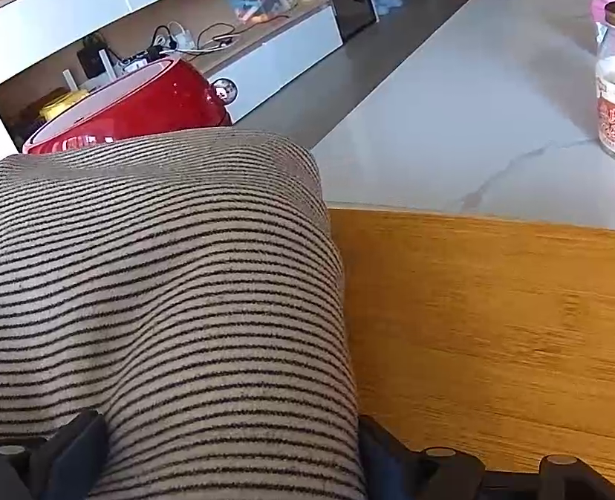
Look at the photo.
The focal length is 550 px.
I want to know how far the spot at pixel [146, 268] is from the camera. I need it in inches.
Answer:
5.7in.
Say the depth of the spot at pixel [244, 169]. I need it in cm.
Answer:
17.5cm.
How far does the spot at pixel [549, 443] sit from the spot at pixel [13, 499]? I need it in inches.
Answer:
5.9in.
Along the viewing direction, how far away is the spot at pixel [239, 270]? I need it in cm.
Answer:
14.0cm.
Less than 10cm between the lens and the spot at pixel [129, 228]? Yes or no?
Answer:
No.
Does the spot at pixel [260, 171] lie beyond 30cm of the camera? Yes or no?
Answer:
No.
